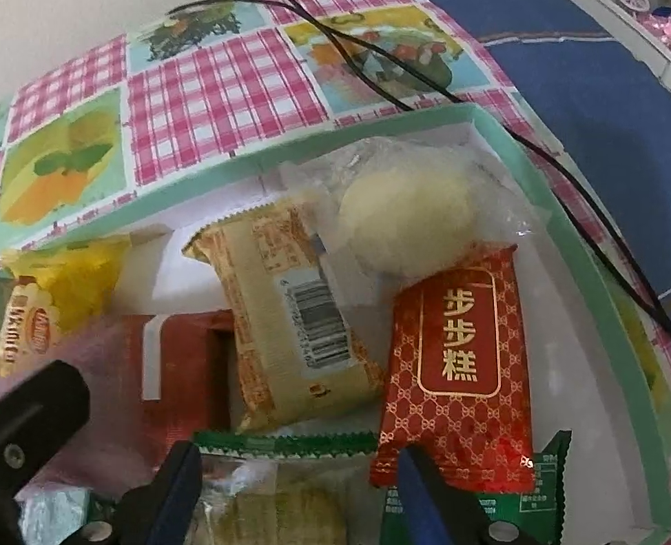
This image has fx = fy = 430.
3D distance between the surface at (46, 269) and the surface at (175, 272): 0.066 meters
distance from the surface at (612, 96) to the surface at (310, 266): 0.289 meters
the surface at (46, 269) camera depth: 0.163 meters
